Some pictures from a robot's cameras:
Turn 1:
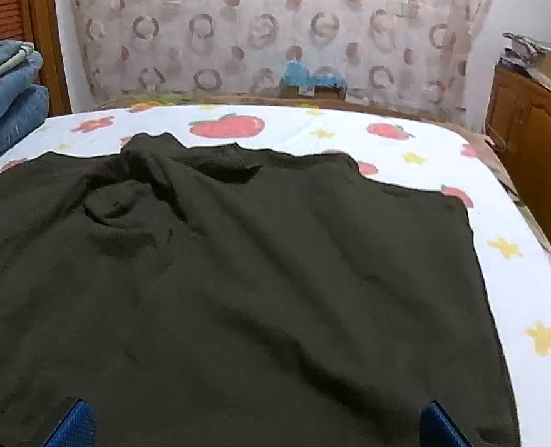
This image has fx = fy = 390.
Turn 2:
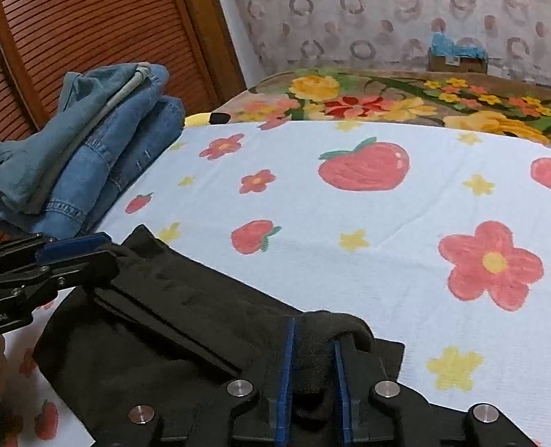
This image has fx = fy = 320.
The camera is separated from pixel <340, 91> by 111.6 centimetres.
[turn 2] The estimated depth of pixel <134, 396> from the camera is 15.4 centimetres.
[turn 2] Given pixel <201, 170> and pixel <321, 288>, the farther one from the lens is pixel <201, 170>.
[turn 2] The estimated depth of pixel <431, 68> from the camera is 145.6 centimetres.
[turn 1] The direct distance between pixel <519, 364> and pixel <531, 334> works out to 3.3 centimetres.
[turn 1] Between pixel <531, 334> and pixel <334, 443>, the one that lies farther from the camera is pixel <531, 334>.
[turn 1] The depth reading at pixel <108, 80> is 216.9 centimetres.
